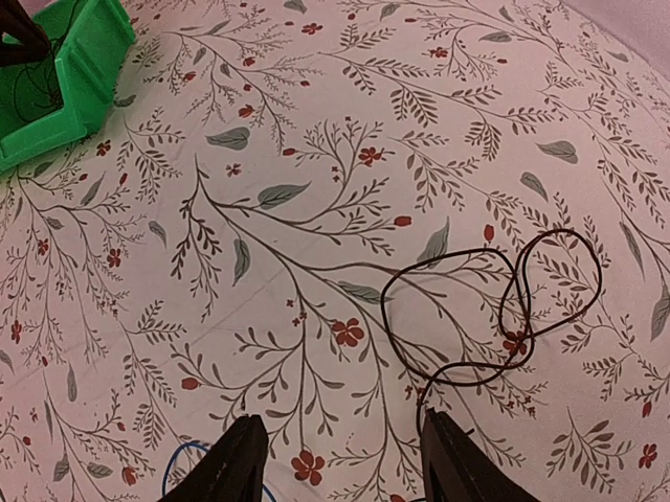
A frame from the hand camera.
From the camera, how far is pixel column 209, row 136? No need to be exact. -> 23 cm.
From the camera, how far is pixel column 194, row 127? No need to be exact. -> 24 cm.
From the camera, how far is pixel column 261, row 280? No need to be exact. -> 19 cm.
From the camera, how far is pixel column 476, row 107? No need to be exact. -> 22 cm.
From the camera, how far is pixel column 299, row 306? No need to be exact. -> 19 cm.
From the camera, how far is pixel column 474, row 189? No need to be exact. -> 20 cm.
